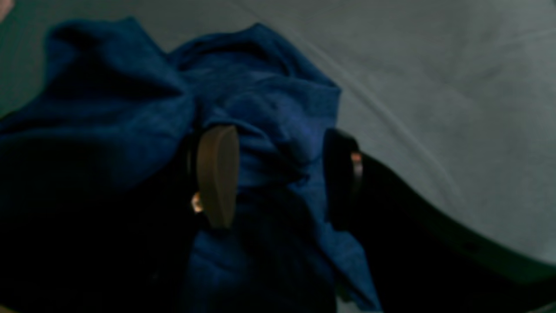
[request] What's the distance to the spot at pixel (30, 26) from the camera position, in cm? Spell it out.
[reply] twenty-three centimetres
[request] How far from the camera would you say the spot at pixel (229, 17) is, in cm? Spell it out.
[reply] twenty centimetres
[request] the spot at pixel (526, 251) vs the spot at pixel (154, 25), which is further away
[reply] the spot at pixel (154, 25)
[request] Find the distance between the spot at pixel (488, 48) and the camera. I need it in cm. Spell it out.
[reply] fifteen centimetres
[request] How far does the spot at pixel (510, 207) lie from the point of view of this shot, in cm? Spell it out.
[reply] thirteen centimetres
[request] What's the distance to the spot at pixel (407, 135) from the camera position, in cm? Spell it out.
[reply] fifteen centimetres
